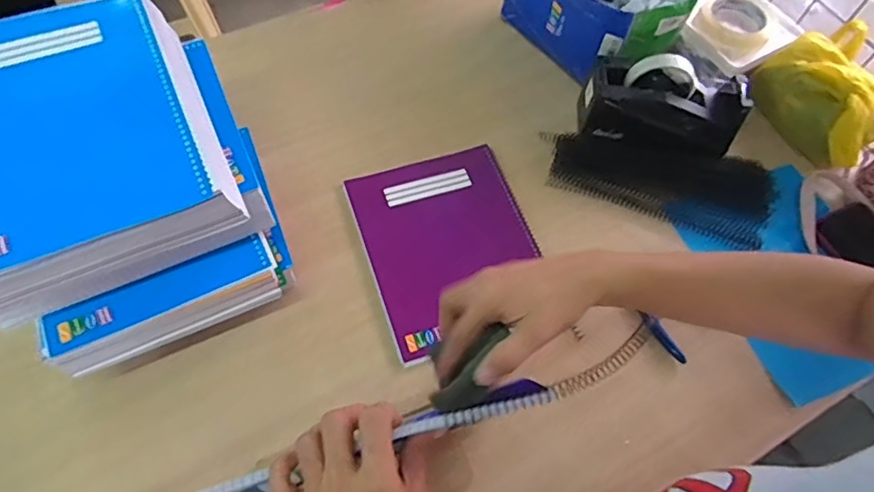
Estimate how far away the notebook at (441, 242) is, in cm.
70.1
